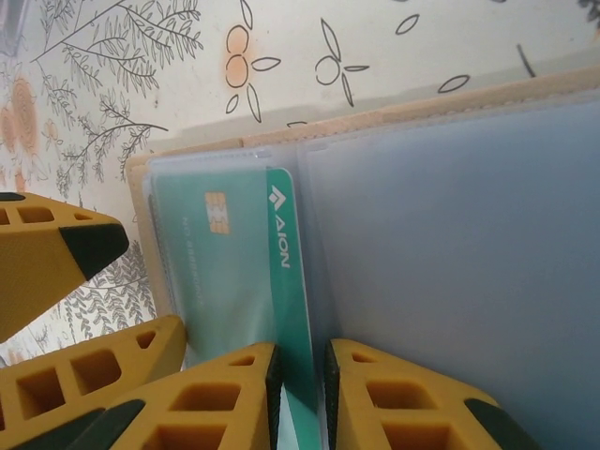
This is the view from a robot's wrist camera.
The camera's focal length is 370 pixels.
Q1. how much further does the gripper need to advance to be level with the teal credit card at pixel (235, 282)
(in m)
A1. Around 0.017 meters to go.

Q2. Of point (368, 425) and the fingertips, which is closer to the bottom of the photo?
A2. Point (368, 425) is closer to the bottom edge than the fingertips.

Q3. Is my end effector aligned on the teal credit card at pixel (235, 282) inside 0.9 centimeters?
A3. No

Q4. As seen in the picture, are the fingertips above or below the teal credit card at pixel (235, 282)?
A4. The fingertips appear below the teal credit card at pixel (235, 282) in the picture.

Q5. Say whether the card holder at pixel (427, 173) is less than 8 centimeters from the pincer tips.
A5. Yes

